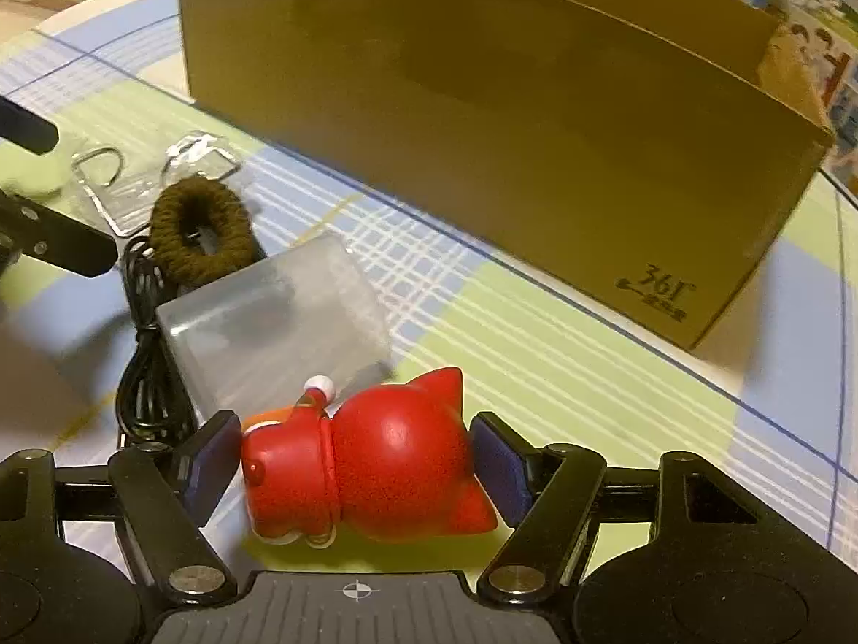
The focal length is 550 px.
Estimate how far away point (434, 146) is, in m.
0.247
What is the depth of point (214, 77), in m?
0.309
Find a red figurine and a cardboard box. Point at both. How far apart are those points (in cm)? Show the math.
Red figurine: pixel (387, 466), depth ~ 11.9 cm
Cardboard box: pixel (541, 84), depth ~ 19.5 cm
Gap in the image plane ~ 13.7 cm
Depth gap = 19.5 - 11.9 = 7.6 cm
Total distance = sqrt(gap in the image plane**2 + depth gap**2) = sqrt(13.7**2 + 7.6**2) = 15.7 cm
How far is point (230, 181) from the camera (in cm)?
28.6
